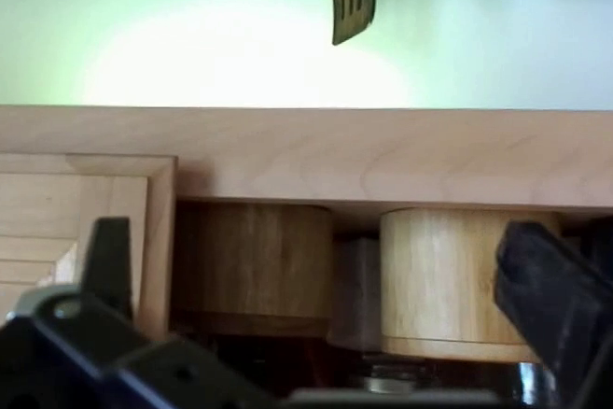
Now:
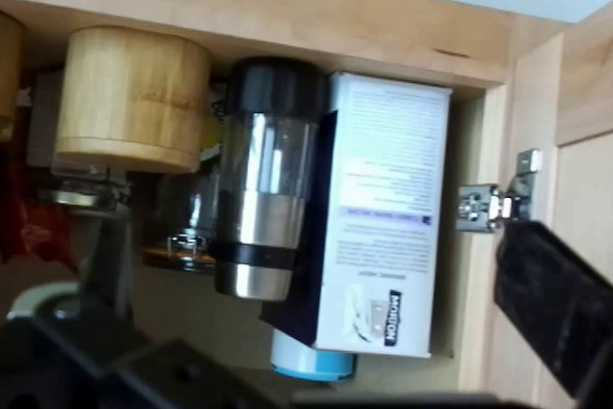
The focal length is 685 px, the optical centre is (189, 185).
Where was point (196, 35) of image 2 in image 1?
[561, 209]
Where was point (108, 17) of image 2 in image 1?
[448, 203]
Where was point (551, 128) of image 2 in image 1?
out of view
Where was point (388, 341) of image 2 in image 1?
out of view
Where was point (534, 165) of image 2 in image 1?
out of view
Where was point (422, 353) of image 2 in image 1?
out of view
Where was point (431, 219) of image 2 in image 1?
out of view
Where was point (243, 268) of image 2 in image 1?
out of view
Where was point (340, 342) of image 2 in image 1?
out of view
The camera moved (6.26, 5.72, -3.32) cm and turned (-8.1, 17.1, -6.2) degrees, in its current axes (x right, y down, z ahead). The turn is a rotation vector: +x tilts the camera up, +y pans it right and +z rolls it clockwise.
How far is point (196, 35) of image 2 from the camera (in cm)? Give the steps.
In image 1: (561, 209)
Lens distortion: small
Without the rotation = (561, 209) rotated by (8.1, -17.1, 6.2) degrees = (328, 140)
Shift in x = 328 − 196 = 132 px
Pixels from centre = 328 − 189 = 139 px
Depth = (focal length × move right − pixels from centre × move ahead) ÷ shift = (685 × 6.26 − 139 × (-3.32)) ÷ 132 = (4288.1 − (-461.48)) ÷ 132 = 4749.58 ÷ 132 = 36.0 cm
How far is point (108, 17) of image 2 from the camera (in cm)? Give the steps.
In image 1: (448, 203)
Lens distortion: small
Without the rotation = (448, 203) rotated by (8.1, -17.1, 6.2) degrees = (235, 123)
Shift in x = 235 − 108 = 127 px
Pixels from centre = 235 − 189 = 46 px
Depth = (focal length × move right − pixels from centre × move ahead) ÷ shift = (685 × 6.26 − 46 × (-3.32)) ÷ 127 = (4288.1 − (-152.72)) ÷ 127 = 4440.82 ÷ 127 = 35.0 cm
